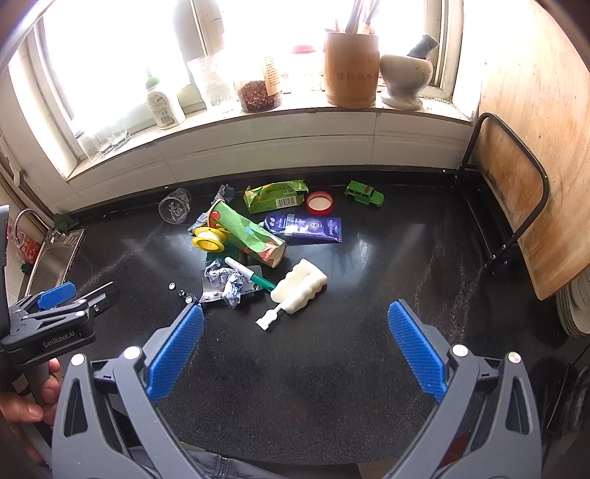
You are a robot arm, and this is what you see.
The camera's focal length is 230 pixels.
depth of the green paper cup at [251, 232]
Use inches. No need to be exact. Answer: 14
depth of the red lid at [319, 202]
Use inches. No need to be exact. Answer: 17
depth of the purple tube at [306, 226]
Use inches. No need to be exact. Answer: 16
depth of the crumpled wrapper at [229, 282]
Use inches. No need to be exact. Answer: 13
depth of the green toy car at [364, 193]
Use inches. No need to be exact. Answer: 16
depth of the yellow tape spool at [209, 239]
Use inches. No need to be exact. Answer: 13
